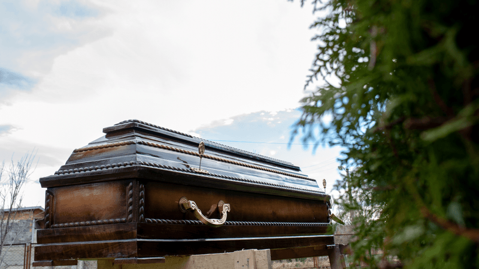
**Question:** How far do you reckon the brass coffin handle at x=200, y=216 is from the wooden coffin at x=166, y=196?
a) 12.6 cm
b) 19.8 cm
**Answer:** b

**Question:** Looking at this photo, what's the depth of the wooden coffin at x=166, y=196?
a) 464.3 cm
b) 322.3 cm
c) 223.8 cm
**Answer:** c

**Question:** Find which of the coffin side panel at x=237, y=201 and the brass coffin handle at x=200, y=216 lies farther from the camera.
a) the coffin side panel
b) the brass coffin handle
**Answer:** a

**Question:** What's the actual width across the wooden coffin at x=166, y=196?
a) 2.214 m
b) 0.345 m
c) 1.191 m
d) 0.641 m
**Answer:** d

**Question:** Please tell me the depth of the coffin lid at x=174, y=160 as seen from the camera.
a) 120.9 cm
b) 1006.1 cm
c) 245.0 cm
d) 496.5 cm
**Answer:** c

